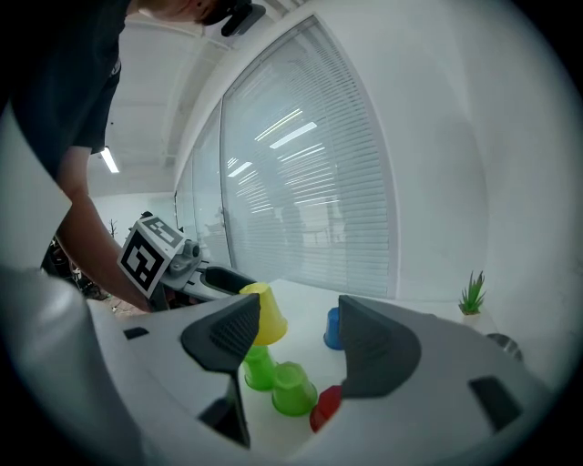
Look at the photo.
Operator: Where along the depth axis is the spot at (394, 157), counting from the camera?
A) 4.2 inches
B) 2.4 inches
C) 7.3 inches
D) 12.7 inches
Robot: D
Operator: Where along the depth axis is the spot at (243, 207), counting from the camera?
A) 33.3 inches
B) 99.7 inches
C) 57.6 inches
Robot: A
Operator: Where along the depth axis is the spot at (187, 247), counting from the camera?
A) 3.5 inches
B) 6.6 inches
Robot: B
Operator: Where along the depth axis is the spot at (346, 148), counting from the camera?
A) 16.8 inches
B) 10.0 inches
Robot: A
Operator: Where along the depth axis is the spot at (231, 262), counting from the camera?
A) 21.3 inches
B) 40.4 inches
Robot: B
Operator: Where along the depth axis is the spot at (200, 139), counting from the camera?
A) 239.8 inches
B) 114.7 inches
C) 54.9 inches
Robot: C
